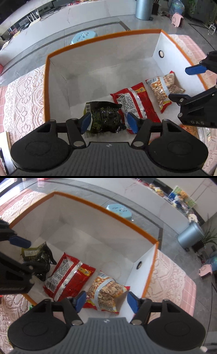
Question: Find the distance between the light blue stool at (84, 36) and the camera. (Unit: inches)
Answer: 31.0 inches.

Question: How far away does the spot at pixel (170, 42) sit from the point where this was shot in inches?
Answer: 7.6 inches.

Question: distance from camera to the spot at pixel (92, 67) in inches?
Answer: 10.5 inches.

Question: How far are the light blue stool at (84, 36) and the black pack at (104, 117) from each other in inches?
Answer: 32.5 inches.

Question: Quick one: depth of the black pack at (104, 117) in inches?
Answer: 7.4 inches.

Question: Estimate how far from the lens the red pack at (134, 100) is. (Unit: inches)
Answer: 8.5 inches.

